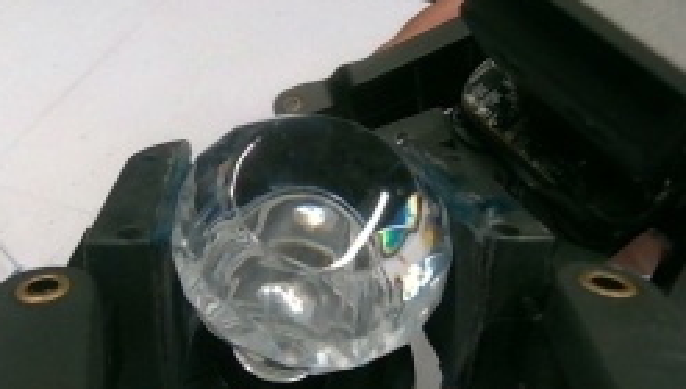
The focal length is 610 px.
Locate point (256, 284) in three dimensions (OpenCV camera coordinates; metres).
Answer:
(-0.013, 0.013, 0.086)

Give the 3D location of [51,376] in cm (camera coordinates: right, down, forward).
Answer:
(-3.0, 1.9, 5.8)

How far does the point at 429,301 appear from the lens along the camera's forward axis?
3.47 inches

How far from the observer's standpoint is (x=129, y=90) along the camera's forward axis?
36.1 cm

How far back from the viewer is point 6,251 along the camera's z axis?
0.861 feet

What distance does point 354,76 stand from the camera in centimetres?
15.8

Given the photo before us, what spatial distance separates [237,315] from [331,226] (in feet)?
0.063

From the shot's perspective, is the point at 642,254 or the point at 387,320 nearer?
the point at 387,320

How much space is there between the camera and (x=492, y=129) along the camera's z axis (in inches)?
5.54

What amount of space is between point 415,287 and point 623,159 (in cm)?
5.1

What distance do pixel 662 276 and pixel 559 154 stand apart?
0.105 ft

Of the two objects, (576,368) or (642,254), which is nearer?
(576,368)

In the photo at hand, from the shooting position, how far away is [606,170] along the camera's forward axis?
0.435 feet

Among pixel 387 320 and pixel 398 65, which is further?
pixel 398 65

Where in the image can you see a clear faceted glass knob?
(306,262)

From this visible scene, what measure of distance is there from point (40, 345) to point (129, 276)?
0.017m

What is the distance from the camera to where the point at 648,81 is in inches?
3.96

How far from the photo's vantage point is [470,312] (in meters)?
0.088
